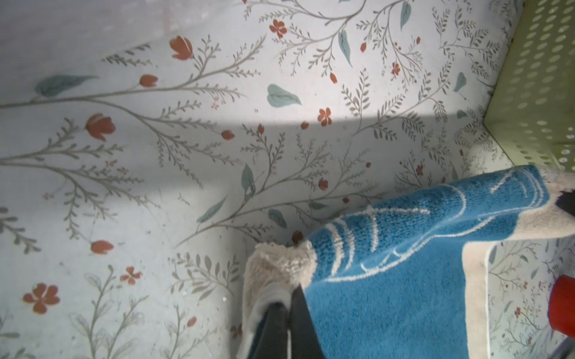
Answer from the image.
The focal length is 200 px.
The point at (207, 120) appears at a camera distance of 15.5 cm.
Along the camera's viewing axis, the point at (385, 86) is 22.0 cm out.
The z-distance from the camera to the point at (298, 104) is 18.3 cm.
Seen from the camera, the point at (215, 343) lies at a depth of 16.4 cm.
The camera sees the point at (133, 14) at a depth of 13.3 cm.
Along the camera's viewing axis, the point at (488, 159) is 29.8 cm out.
